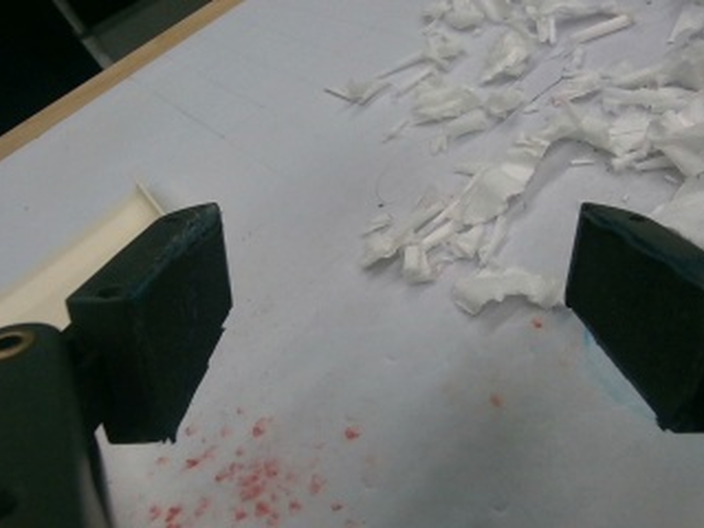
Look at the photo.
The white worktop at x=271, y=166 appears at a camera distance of 0.24 metres.
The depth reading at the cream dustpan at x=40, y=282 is 0.24 metres.
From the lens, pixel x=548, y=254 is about 0.16 metres away.
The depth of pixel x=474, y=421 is 0.14 metres.
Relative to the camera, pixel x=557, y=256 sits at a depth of 0.16 metres.
